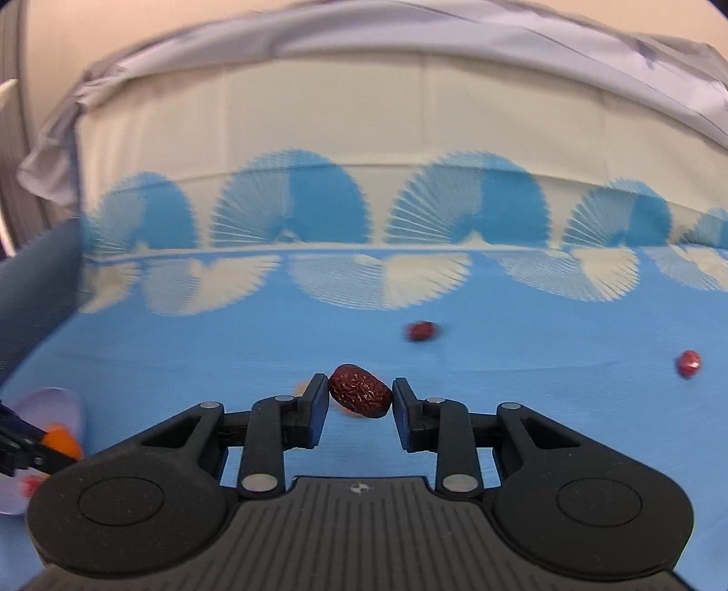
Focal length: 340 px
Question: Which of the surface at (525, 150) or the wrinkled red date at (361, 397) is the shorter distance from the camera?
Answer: Looks like the wrinkled red date at (361, 397).

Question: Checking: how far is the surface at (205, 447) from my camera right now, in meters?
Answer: Somewhere near 0.069 m.

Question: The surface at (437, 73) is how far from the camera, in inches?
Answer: 16.6 in, roughly.

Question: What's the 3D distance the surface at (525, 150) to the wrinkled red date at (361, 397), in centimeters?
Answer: approx 49.7 cm

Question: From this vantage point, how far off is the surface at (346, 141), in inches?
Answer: Close to 18.9 in.

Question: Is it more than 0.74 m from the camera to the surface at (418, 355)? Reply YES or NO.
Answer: NO

